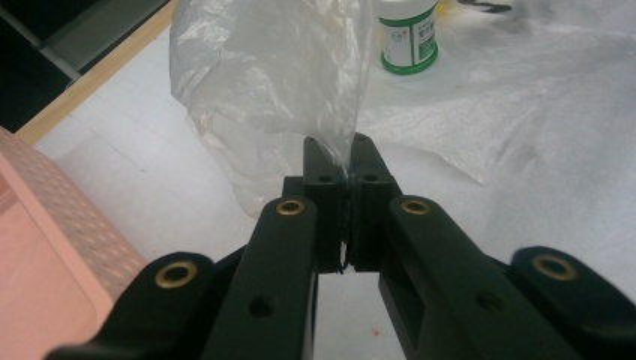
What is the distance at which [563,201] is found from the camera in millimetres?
154

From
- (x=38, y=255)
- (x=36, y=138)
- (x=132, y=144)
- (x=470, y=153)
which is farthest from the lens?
(x=36, y=138)

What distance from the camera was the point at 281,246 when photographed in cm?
6.7

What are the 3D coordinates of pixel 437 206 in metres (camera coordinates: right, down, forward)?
(0.030, 0.006, 0.081)

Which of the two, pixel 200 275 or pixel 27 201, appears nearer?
pixel 200 275

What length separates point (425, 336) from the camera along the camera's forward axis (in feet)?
0.20

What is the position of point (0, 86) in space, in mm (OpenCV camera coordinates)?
(-1239, -369, 1264)

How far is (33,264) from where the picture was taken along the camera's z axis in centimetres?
22.6

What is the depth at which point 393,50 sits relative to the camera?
8.33 inches

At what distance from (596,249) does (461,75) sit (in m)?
0.12

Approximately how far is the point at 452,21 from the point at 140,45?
356 millimetres

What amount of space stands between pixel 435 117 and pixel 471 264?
154 mm

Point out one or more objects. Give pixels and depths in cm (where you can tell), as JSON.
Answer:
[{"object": "small white bottle", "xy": [407, 38], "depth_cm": 20.1}, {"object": "basket", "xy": [53, 248]}, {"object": "bag", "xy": [278, 83]}]

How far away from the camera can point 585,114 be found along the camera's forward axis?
0.567ft

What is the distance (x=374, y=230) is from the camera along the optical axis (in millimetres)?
90

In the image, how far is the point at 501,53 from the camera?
0.691 ft

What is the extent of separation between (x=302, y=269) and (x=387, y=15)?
178 mm

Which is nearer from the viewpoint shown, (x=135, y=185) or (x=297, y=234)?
(x=297, y=234)
